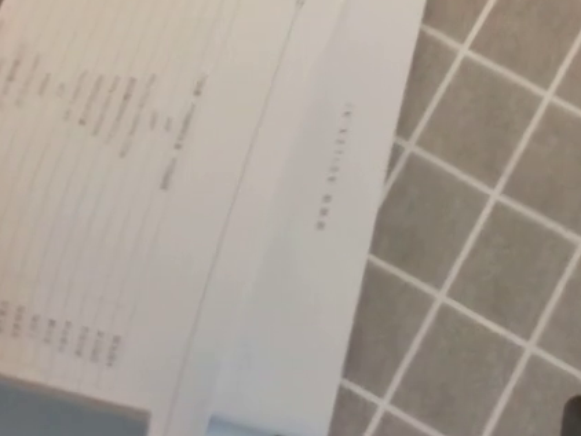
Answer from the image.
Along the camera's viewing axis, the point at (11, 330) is 281 mm out.
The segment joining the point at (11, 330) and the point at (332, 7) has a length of 165 mm.
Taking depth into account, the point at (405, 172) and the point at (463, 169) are 24 mm apart.
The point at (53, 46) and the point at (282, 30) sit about 80 mm from each other.
